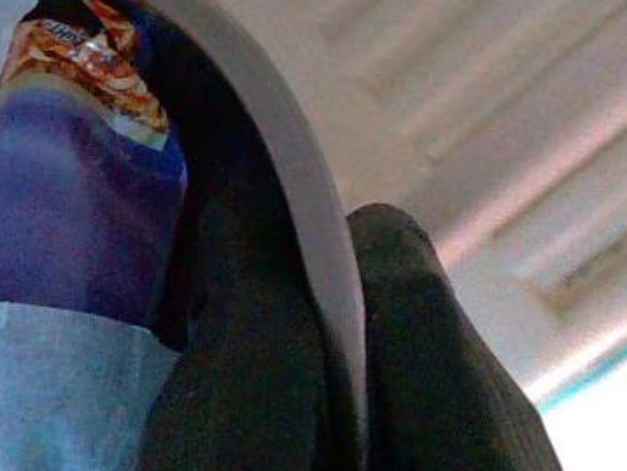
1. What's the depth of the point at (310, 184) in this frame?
Around 0.075 m.
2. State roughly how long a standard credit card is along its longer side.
A standard credit card is about 8.6 centimetres long.
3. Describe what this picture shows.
Dark gripper fingers and a curved grey edge are seen close up, with a purple packet on the left and a pale ridged surface behind.
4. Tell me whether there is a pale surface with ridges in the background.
Yes, there is a pale, ridged surface in the background.
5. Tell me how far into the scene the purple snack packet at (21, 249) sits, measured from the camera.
I'd say 0.090 m.
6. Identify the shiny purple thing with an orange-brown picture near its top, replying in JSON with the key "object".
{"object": "packet"}
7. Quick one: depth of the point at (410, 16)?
Looks like 0.259 m.
